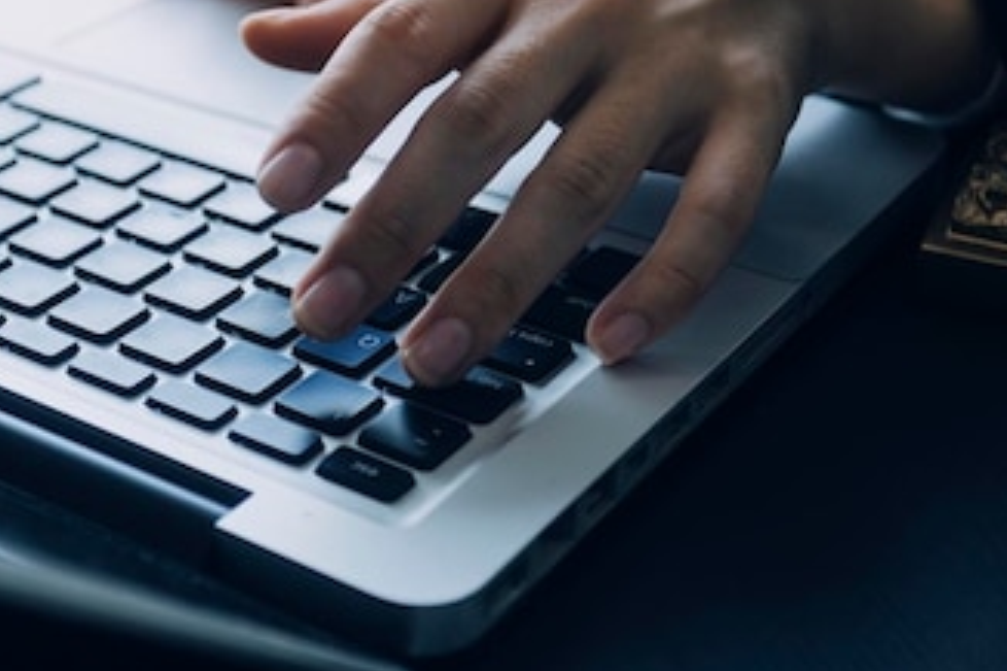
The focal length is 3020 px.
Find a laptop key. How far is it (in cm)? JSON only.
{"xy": [458, 397], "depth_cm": 60.7}
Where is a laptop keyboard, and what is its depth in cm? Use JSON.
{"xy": [29, 230], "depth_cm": 67.1}
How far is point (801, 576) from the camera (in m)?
0.596
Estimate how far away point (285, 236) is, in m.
0.669
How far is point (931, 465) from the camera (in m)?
0.631
